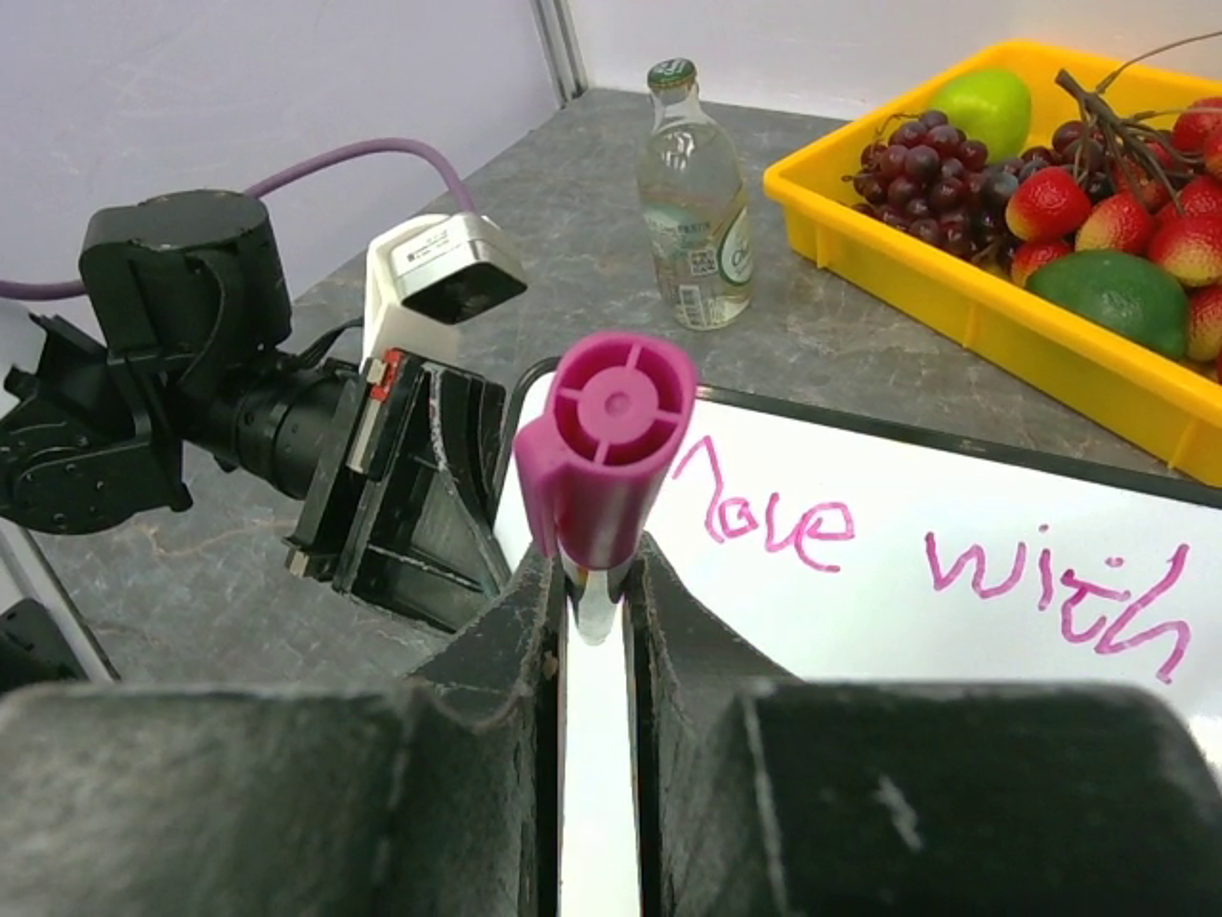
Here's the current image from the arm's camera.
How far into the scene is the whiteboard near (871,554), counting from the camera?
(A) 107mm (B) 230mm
B
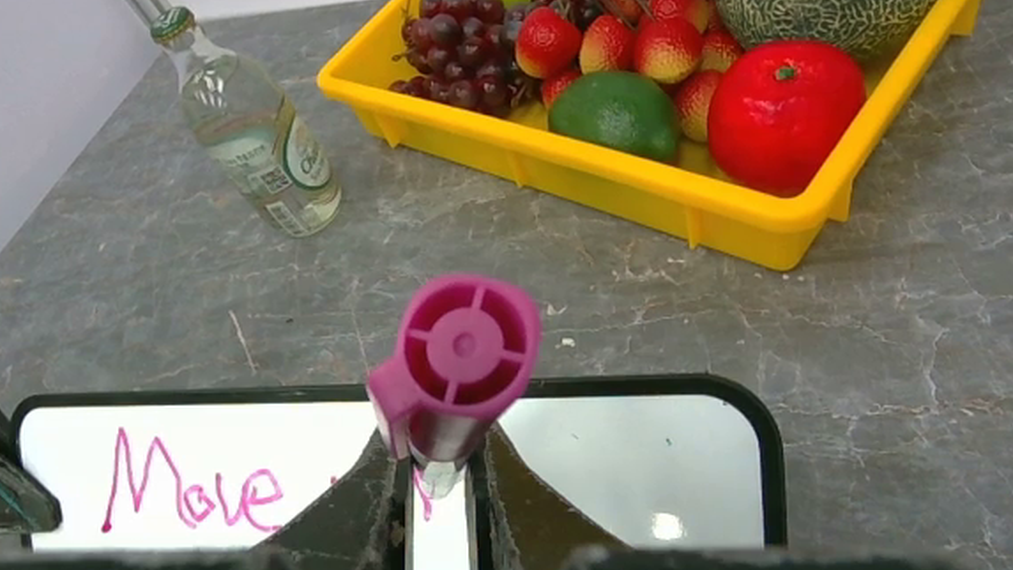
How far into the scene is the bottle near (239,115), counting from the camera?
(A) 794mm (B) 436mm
B
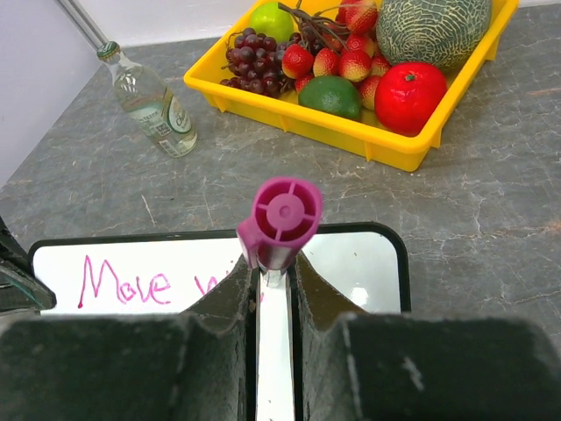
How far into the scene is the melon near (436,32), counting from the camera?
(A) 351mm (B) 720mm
A
